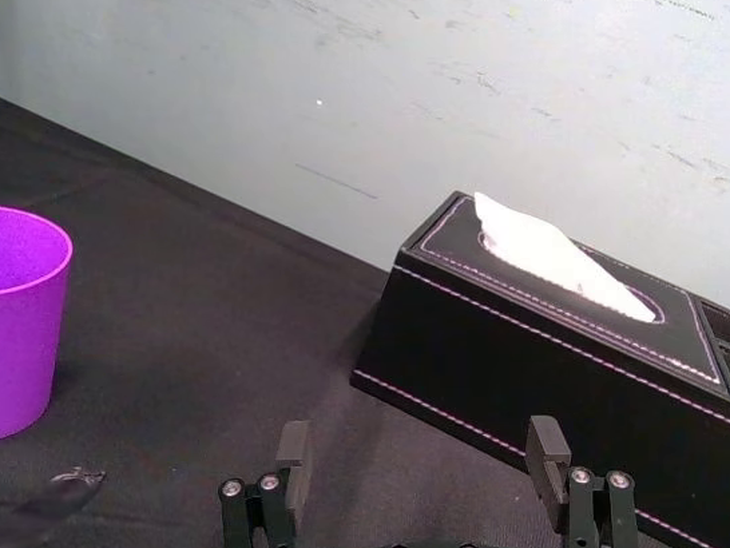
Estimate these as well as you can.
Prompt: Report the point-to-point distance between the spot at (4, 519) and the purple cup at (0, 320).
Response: 76 millimetres

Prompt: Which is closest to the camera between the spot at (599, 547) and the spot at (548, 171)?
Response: the spot at (599, 547)

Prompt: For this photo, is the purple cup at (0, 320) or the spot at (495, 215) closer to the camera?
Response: the purple cup at (0, 320)

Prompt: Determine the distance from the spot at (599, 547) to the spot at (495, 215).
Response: 197 millimetres

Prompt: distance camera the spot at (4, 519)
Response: 194 millimetres

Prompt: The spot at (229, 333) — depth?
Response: 320 millimetres

